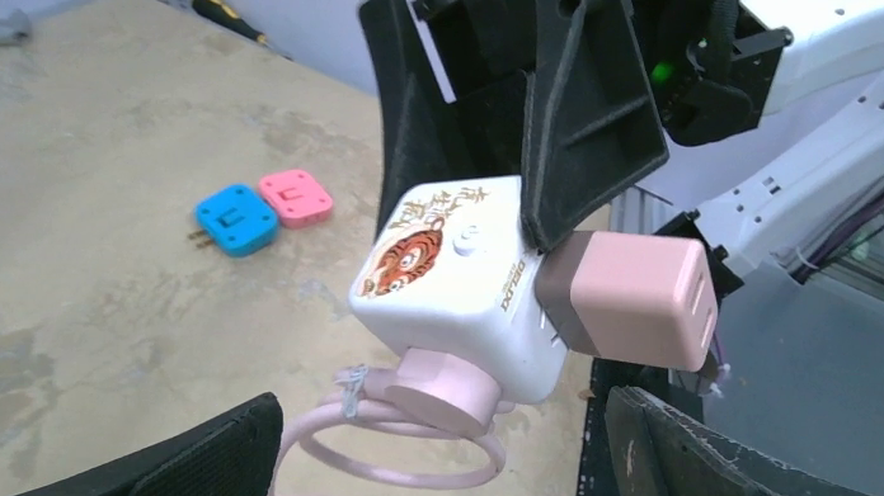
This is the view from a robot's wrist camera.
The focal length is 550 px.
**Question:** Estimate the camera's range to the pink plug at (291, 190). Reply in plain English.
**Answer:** 54.7 centimeters from the camera.

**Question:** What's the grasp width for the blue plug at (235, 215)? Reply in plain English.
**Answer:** Just about 5.8 centimeters.

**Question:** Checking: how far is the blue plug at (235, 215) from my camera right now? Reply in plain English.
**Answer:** 49.5 centimeters or so.

